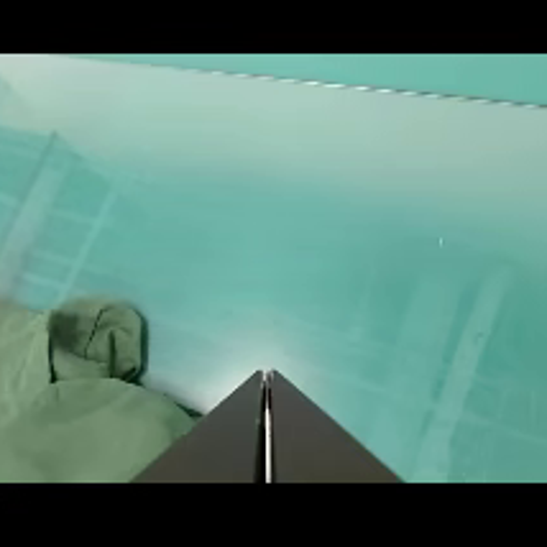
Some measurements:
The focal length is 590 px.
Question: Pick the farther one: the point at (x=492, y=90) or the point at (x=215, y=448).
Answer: the point at (x=492, y=90)

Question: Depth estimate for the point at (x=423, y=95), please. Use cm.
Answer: around 62.1 cm

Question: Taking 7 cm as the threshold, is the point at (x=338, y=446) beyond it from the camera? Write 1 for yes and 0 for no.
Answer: 1

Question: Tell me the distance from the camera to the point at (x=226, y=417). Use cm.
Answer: around 13.1 cm

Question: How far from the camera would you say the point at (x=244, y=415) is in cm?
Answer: around 13.3 cm

